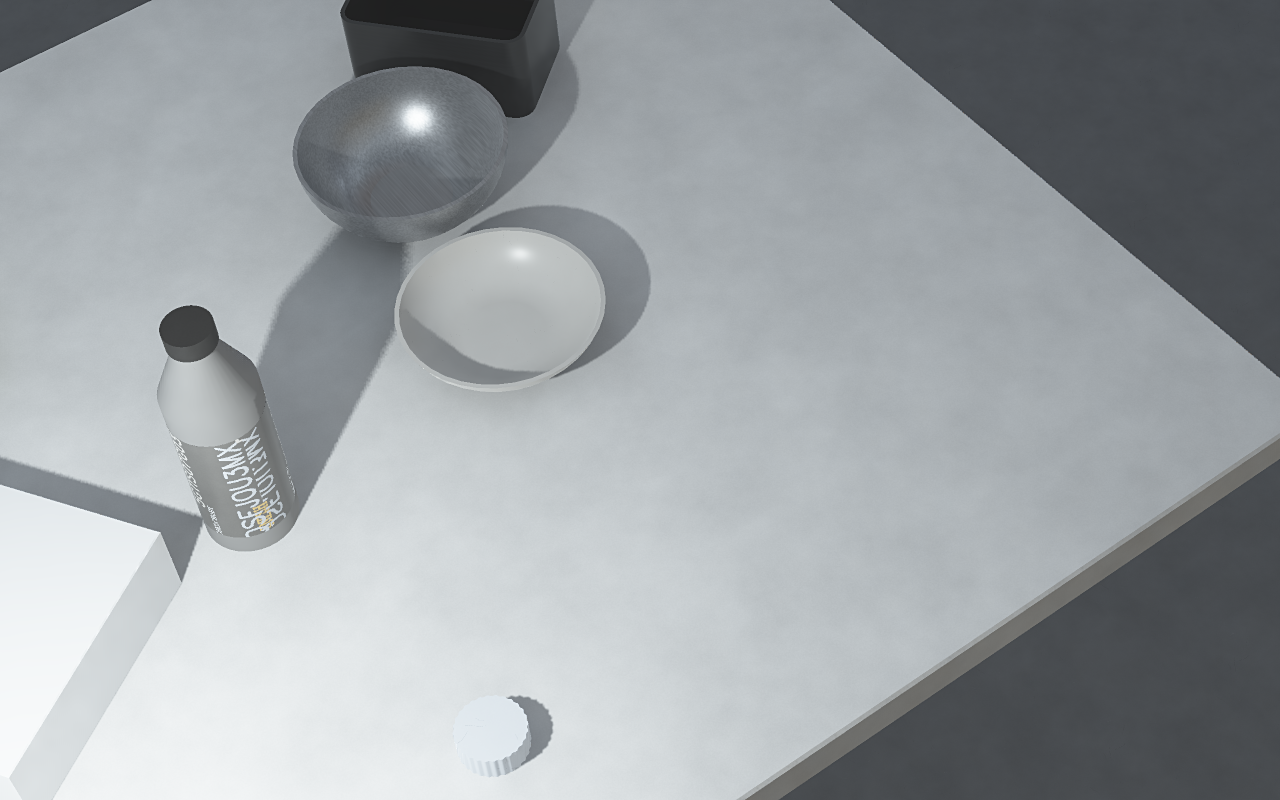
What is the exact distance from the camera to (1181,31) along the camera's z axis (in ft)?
8.012

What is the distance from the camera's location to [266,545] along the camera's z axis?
1.286m

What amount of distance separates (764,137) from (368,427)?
1.149 feet

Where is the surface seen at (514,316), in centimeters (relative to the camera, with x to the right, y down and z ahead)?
(-8.1, -5.4, 138.3)

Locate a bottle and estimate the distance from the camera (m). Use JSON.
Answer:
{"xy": [224, 434], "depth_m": 1.199}

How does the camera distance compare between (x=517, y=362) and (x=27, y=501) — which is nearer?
(x=27, y=501)

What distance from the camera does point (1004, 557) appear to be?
1.250m

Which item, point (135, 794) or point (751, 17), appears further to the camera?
point (751, 17)

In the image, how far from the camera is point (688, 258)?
1410 mm

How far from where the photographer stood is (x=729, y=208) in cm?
143.6

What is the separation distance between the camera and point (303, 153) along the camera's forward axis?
1.429 meters

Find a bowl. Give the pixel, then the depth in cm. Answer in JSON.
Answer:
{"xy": [402, 152], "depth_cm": 147.8}

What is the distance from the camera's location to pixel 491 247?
4.584 ft

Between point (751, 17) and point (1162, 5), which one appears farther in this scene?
point (1162, 5)

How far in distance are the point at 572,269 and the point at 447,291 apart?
8.3 cm

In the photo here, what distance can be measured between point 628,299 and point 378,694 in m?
0.322

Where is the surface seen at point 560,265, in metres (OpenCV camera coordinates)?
(-0.052, -0.087, 1.389)

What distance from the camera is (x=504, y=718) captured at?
1.184m

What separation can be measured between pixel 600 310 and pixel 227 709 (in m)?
0.337
